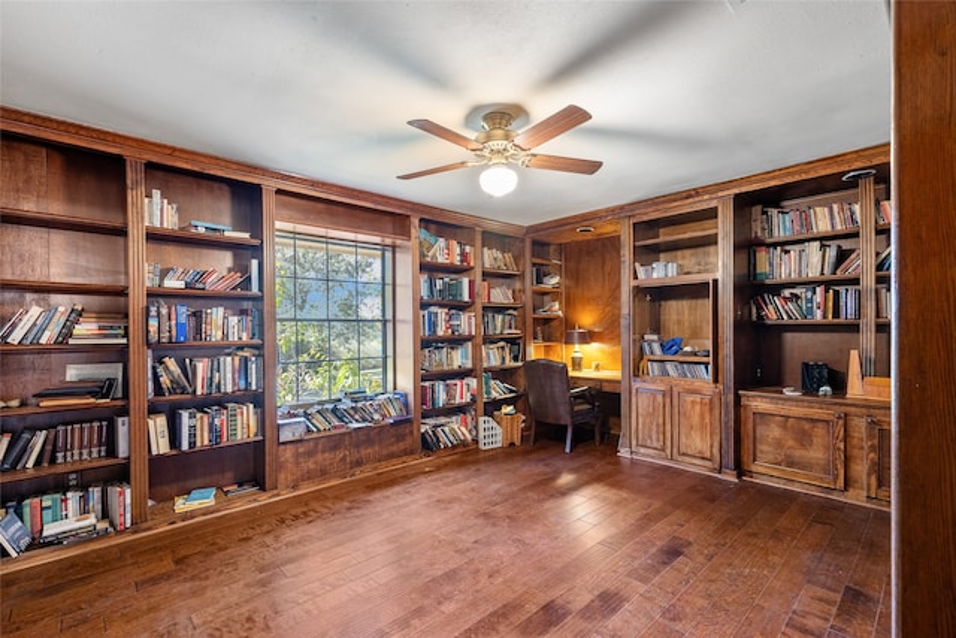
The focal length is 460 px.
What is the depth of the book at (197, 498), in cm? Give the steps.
Edges: (173, 505), (215, 494)
True size: about 29.9 cm
Size in the image = sqrt((215 - 173)^2 + (505 - 494)^2) = 43 px
Distance from the camera = focal length * true size / size in the image = 460 * 29.9 / 43 = 319.9 cm
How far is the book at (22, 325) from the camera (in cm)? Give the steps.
Edges: (38, 306), (9, 344)
True size: about 26.9 cm
Size in the image = sqrt((38 - 9)^2 + (344 - 306)^2) = 48 px
Distance from the camera = focal length * true size / size in the image = 460 * 26.9 / 48 = 257.8 cm
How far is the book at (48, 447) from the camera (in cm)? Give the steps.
Edges: (54, 428), (44, 466)
True size: about 22.9 cm
Size in the image = sqrt((54 - 44)^2 + (466 - 428)^2) = 39 px
Distance from the camera = focal length * true size / size in the image = 460 * 22.9 / 39 = 270.1 cm
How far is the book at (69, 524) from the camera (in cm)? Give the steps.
Edges: (41, 532), (97, 519)
True size: about 33.5 cm
Size in the image = sqrt((97 - 41)^2 + (532 - 519)^2) = 57 px
Distance from the camera = focal length * true size / size in the image = 460 * 33.5 / 57 = 270.4 cm
